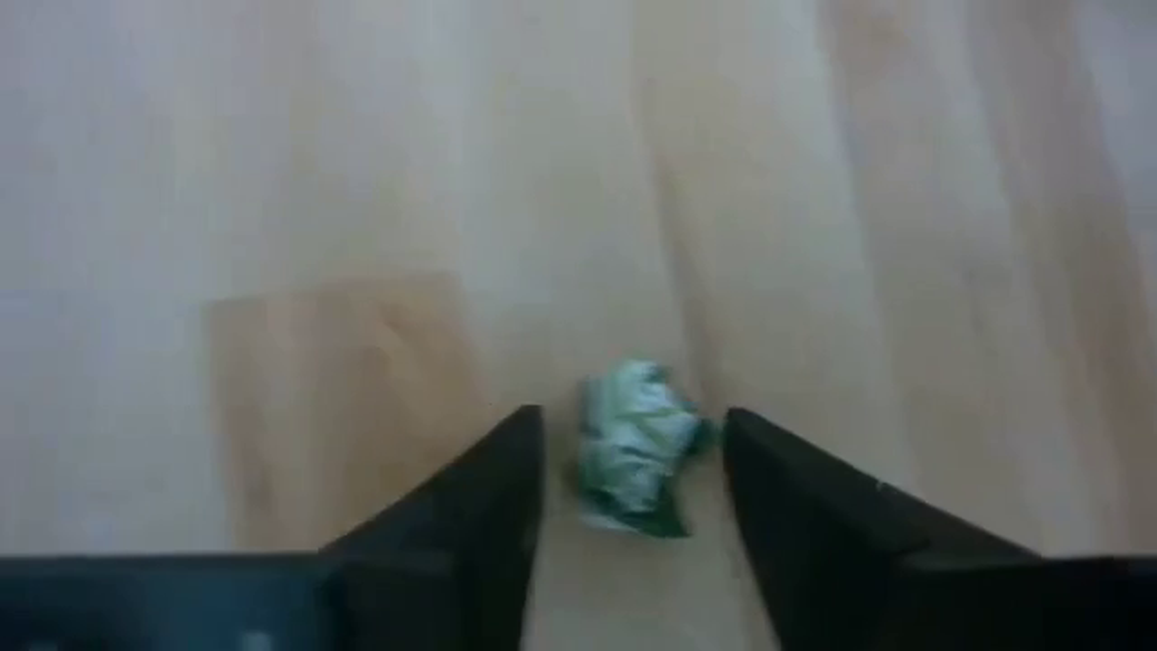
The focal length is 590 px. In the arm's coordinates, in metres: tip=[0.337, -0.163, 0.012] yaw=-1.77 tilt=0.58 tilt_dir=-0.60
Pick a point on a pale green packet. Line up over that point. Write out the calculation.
Pale green packet: at (644, 427)
Going straight down, the gripper lands at: (628, 433)
Gap right in the picture ~ 0.003 m
Gap up in the picture ~ 0.002 m
Picture right, in the arm's axes = (cos(yaw), sin(yaw)) = (cos(-1.77), sin(-1.77)) = (-0.198, -0.980)
Picture up, in the arm's axes = (-sin(yaw), cos(yaw)) = (0.980, -0.198)
Move = gap right * picture right + gap up * picture up = 0.003 * (-0.198, -0.980) + 0.002 * (0.980, -0.198) = (0.001, -0.003) m
New position = tip + move = (0.337, -0.163) + (0.001, -0.003) = (0.338, -0.166) m
Length of the move = sqrt(0.001**2 + (-0.003)**2) = 0.003 m
Lined up already (within 0.02 m)? 0.003 < 0.02, so yes
